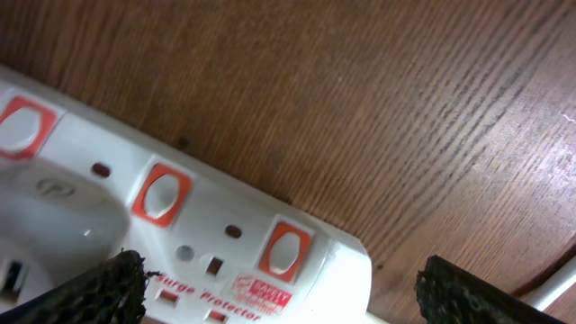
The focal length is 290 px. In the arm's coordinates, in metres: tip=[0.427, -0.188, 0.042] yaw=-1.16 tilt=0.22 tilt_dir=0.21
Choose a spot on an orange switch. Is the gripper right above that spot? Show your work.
Orange switch: at (289, 243)
Spot straight below the gripper: (282, 232)
Gap right in the image: about 0.003 m
Gap up in the image: about -0.005 m
Image right, in the arm's axes = (cos(yaw), sin(yaw)) = (cos(-1.16), sin(-1.16)) = (0.399, -0.917)
Image up, in the arm's axes = (-sin(yaw), cos(yaw)) = (0.917, 0.399)
Move = gap right * image right + gap up * image up = 0.003 * (0.399, -0.917) + (-0.005) * (0.917, 0.399) = (-0.003, -0.005) m
New position = tip + move = (0.427, -0.188) + (-0.003, -0.005) = (0.424, -0.193) m
Length of the move = sqrt((-0.003)^2 + (-0.005)^2) = 0.006 m
Lined up (within 0.02 m)? 0.006 < 0.02, so yes
